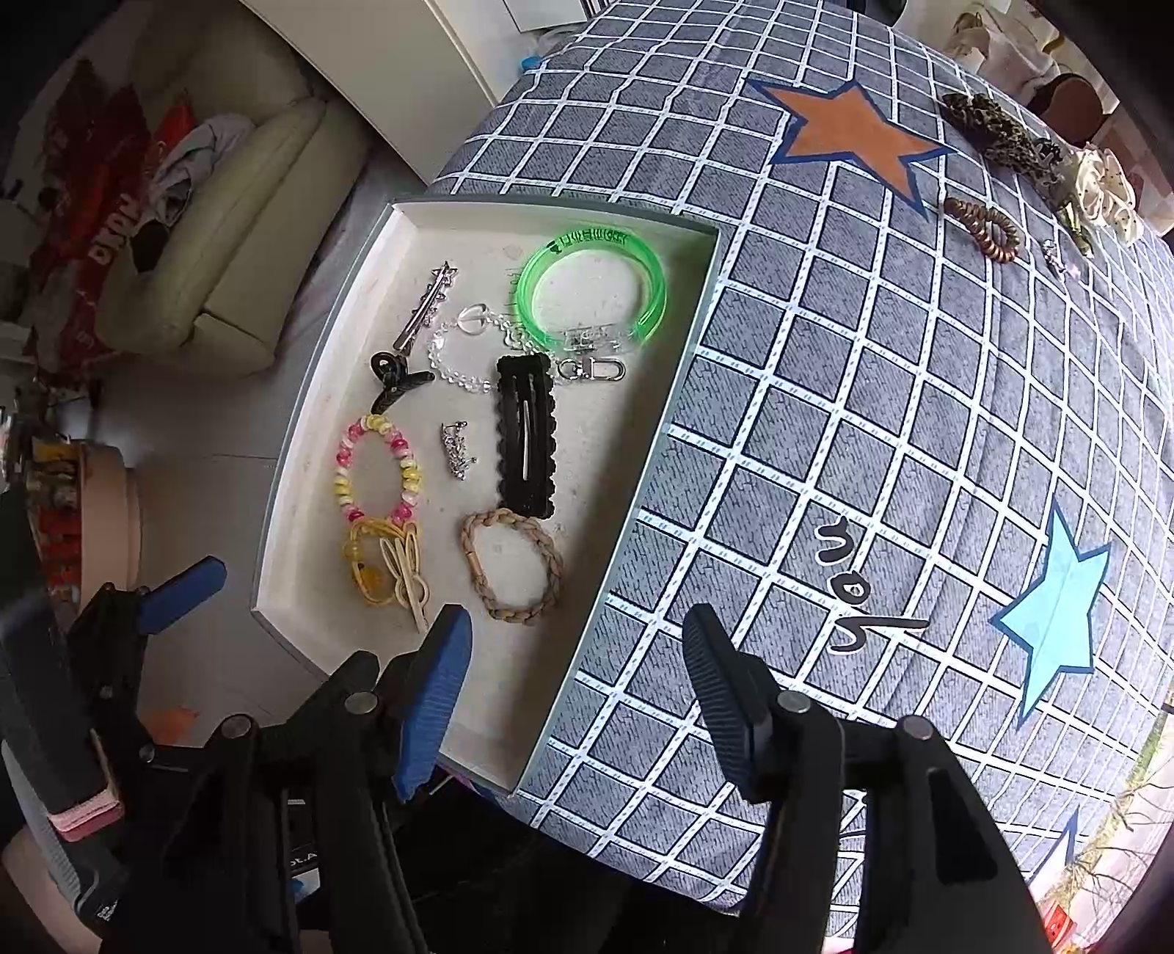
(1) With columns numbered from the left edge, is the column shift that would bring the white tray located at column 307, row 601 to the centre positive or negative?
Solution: positive
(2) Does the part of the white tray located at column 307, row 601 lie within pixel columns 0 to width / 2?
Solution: yes
